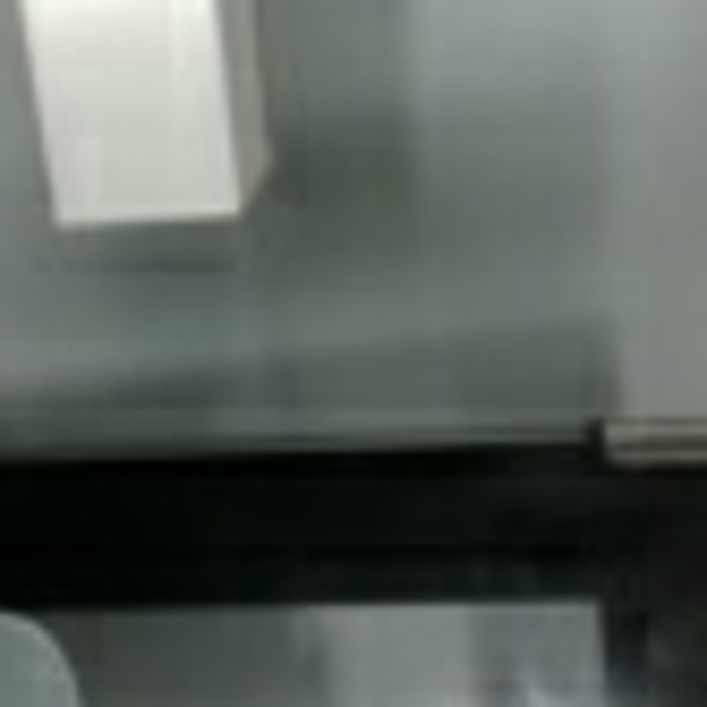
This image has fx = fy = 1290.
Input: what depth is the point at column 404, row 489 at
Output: 17.6 centimetres
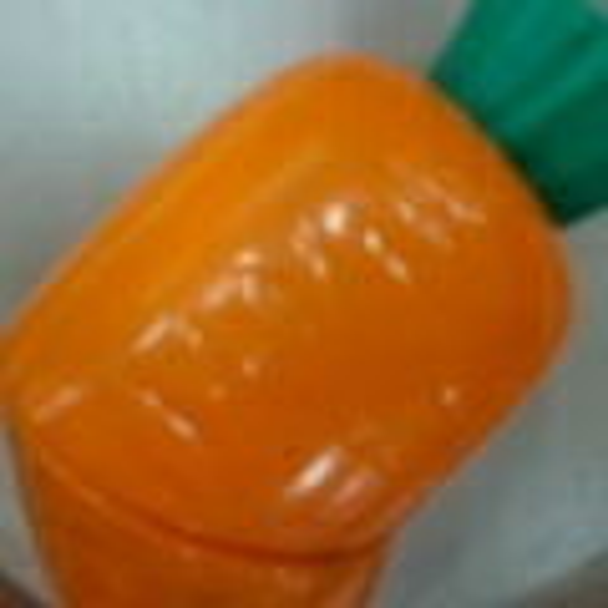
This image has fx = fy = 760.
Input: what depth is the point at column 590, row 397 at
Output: 8.6 centimetres
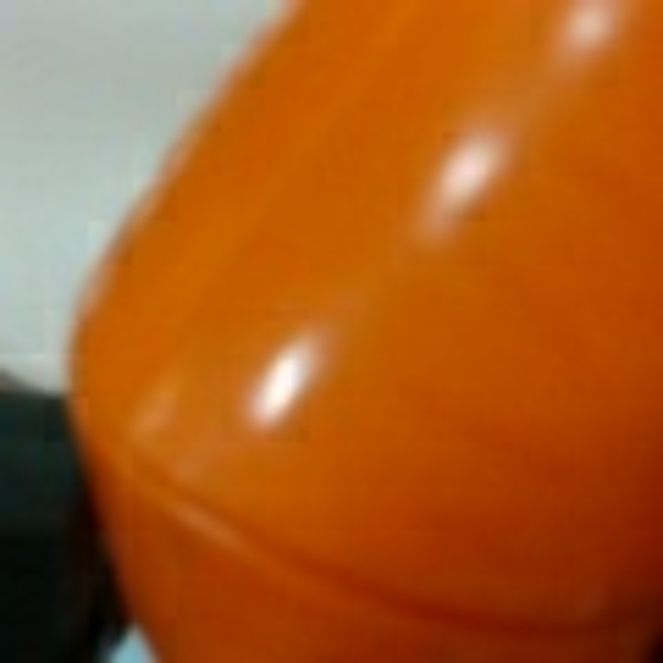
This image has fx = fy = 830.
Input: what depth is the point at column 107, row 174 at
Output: 16.0 centimetres
